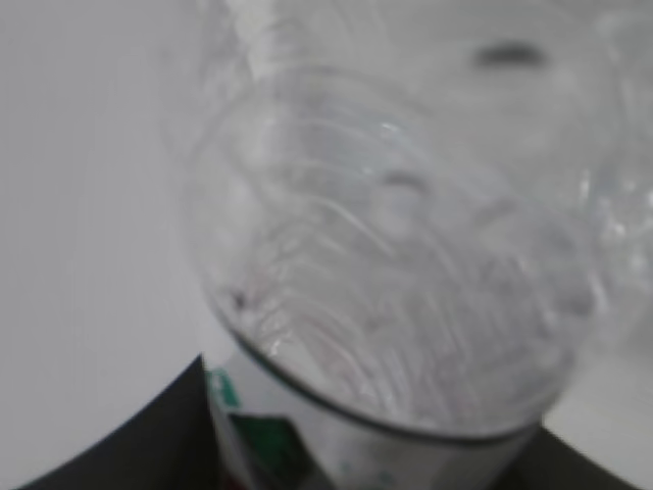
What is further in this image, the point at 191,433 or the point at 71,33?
the point at 71,33

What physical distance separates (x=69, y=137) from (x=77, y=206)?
0.042 meters

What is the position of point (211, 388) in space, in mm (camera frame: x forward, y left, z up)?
(92, 21, -29)

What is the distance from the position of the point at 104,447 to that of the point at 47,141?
0.878ft

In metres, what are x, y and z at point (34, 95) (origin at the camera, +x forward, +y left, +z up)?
(0.292, 0.169, 0.076)

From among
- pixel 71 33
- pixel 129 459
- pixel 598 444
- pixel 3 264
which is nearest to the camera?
pixel 129 459

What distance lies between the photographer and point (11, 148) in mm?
283

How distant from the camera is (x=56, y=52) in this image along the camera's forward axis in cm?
30.1

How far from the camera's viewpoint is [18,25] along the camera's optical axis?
0.959 feet

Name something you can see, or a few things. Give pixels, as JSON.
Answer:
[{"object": "bottle", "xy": [398, 277]}]

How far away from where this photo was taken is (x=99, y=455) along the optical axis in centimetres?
7.1

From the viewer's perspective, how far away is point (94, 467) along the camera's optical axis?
68 mm

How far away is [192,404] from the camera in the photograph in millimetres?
86

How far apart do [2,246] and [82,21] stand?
14.4 cm

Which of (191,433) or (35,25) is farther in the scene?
(35,25)

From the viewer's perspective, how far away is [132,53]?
0.324 meters

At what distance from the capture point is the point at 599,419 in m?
0.236

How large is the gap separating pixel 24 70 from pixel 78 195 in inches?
3.01
